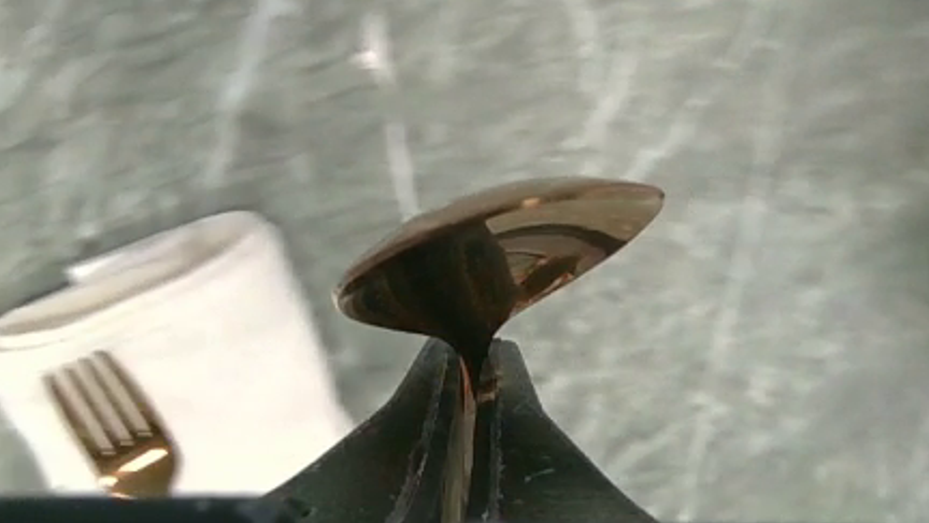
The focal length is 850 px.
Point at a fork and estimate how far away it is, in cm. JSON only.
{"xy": [97, 397], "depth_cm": 25.4}
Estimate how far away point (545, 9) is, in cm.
33.5
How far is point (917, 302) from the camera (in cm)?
51.8
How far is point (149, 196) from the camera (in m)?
0.27
